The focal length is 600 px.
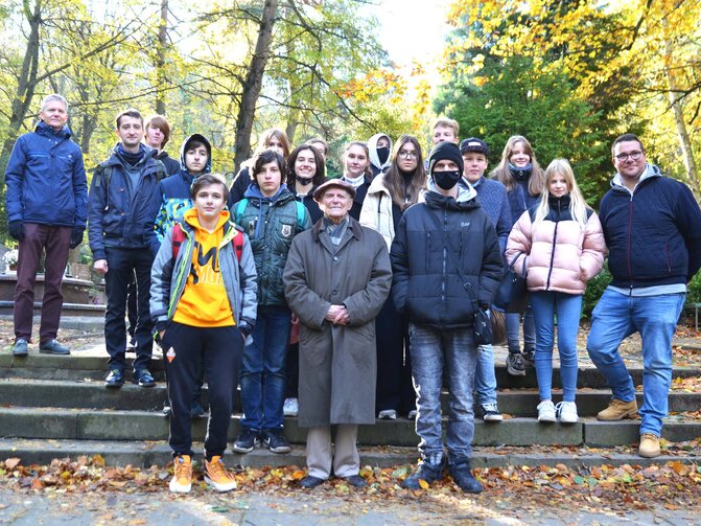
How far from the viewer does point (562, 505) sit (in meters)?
4.18

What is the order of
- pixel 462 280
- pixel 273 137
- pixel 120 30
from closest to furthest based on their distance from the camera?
pixel 462 280, pixel 273 137, pixel 120 30

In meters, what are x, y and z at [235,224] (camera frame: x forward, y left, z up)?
(4.72, 0.90, 0.30)

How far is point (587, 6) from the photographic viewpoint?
11337mm

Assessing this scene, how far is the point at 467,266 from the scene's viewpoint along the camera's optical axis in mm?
4433

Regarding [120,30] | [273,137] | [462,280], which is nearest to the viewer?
[462,280]

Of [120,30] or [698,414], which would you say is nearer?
[698,414]

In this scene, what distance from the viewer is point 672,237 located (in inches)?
195

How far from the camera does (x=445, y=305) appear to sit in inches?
171

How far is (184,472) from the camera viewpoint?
4.20 m

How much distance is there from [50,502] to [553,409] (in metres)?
3.91

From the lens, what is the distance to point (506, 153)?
19.7 feet

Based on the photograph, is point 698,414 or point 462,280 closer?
point 462,280

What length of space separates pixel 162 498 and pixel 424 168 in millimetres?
3259

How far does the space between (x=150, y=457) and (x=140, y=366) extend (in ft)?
3.26

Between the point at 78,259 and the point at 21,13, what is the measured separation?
12.9 m

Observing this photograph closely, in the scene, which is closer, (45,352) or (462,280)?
(462,280)

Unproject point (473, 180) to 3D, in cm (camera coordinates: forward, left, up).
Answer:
(540, -110, 73)

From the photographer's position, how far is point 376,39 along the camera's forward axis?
13.8 m

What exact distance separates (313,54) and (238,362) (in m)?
9.59

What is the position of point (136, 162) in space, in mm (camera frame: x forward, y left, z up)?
(5445, 1944, 910)

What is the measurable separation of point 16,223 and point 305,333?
3061mm

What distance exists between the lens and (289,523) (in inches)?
146
